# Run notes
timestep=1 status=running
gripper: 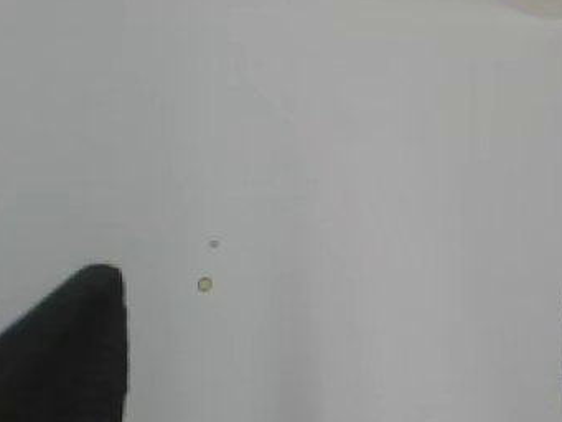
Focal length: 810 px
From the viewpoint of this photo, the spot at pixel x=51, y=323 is ten centimetres away.
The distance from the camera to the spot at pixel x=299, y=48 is thirty-nine centimetres.
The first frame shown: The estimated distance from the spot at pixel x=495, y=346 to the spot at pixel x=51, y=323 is twenty-five centimetres.
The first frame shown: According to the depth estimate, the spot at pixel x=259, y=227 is thirty-five centimetres from the camera.
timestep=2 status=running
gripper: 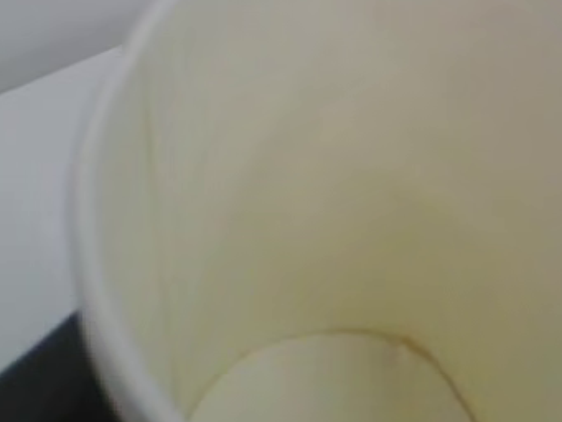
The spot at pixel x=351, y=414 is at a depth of sixteen centimetres.
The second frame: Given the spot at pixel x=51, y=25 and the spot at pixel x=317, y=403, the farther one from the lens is the spot at pixel x=51, y=25.
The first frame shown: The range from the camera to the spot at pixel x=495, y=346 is thirty-two centimetres.
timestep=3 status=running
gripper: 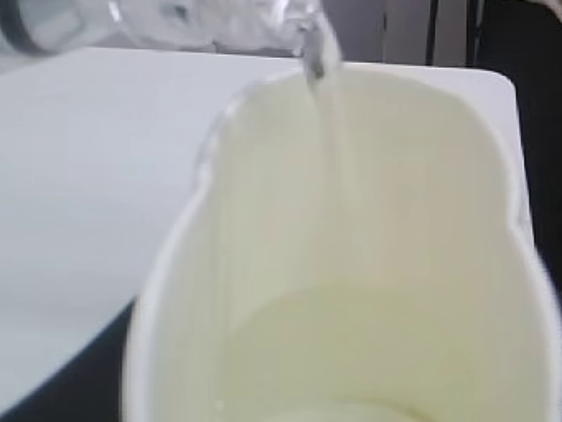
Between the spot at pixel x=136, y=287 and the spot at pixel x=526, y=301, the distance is thirty-eight centimetres.
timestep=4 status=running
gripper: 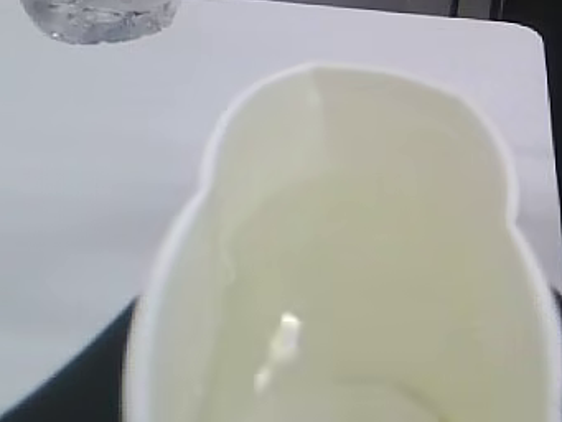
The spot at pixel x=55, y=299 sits forty-two centimetres from the camera.
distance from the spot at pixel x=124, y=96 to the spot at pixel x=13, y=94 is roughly eight centimetres
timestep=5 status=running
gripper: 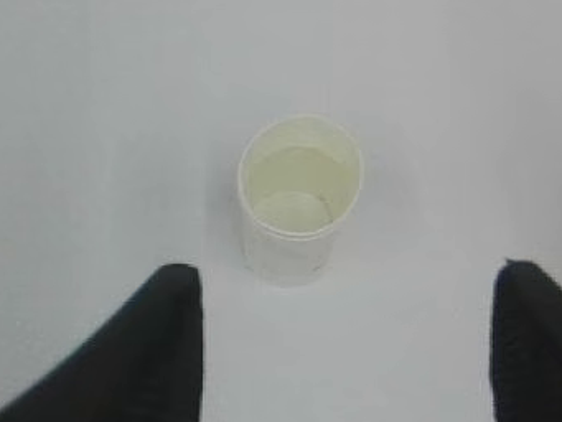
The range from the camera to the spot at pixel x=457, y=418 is forty-six centimetres.
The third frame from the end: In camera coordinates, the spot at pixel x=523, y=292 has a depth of eleven centimetres.
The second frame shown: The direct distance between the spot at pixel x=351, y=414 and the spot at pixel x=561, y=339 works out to seven centimetres.
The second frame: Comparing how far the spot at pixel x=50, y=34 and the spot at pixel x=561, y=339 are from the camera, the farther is the spot at pixel x=50, y=34.
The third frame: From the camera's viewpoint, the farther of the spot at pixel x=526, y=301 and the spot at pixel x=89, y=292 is the spot at pixel x=89, y=292.
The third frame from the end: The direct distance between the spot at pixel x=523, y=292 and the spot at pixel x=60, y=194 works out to forty-seven centimetres.
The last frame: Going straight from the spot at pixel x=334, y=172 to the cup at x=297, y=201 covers four centimetres.
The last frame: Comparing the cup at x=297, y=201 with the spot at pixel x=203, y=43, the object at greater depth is the spot at pixel x=203, y=43.
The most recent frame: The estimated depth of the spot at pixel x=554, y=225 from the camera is fifty-three centimetres.
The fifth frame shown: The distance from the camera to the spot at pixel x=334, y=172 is forty-seven centimetres.
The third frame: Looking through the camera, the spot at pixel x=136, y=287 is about forty-six centimetres away.
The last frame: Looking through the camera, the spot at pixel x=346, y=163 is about forty-six centimetres away.
